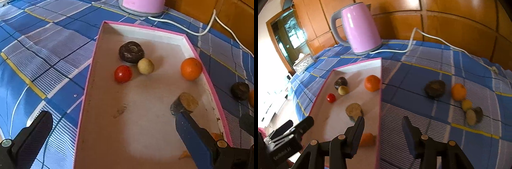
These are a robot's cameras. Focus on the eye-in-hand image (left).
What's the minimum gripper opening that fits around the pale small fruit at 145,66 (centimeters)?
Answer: Best guess: 2.6 cm.
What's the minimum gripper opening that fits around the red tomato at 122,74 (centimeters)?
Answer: Best guess: 2.6 cm.
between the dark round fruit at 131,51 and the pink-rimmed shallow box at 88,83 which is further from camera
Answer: The dark round fruit sits farther back.
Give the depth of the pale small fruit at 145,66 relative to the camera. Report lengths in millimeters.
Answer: Estimated at 222 mm.
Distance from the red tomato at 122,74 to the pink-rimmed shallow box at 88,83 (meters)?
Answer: That's roughly 0.053 m.
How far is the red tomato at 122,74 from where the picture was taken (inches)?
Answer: Looks like 8.2 in.
